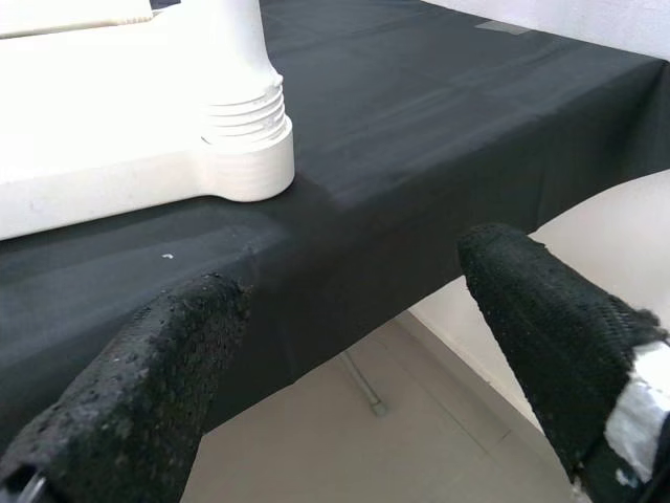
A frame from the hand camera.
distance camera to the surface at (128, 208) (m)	0.24
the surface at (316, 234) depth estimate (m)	0.24
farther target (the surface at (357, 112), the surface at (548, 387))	surface at (357, 112)
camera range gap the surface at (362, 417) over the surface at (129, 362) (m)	0.77
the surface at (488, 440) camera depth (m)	0.81
